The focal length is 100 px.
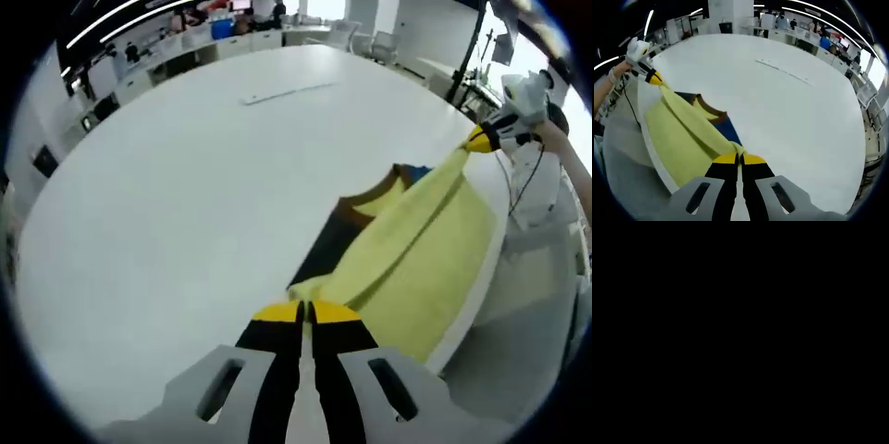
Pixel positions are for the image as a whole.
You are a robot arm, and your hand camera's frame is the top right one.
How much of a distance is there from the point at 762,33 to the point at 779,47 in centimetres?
321.0

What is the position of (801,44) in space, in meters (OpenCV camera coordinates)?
(1.810, -1.917, 1.918)

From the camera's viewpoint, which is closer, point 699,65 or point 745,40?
point 699,65

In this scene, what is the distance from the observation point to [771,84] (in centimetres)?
31.6

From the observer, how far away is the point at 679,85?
340 mm

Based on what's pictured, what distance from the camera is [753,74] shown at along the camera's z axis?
35.5 centimetres

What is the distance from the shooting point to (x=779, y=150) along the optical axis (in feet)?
0.61

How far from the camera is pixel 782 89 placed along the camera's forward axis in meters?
0.30

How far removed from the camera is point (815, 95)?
28.4cm

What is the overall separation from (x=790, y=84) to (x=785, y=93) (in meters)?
0.06

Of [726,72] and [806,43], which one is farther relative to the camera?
[806,43]

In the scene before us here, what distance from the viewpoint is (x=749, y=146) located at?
19.7 centimetres

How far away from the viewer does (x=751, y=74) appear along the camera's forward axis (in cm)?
35.5

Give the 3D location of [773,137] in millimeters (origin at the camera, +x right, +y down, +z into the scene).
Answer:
(75, 61, 206)

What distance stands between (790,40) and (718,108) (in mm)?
2735

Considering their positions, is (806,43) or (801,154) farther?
(806,43)

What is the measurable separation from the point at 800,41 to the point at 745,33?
1646 millimetres
